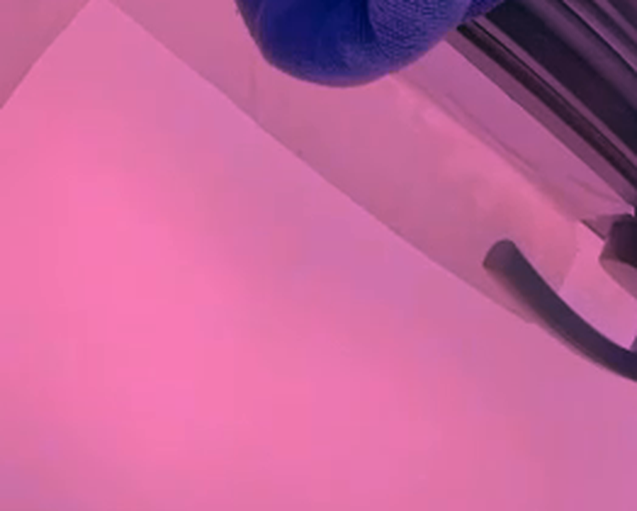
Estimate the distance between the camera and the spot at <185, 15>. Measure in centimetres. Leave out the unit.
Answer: 14.2
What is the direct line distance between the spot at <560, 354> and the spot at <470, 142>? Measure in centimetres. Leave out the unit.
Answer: 11.7
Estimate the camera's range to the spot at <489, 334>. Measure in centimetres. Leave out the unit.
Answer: 15.9
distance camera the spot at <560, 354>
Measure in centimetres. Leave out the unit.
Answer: 16.2
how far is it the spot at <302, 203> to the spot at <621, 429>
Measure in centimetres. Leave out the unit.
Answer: 22.1
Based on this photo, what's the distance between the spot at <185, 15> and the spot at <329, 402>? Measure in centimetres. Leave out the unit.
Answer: 17.6
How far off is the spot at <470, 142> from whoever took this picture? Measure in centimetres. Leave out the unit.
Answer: 15.1
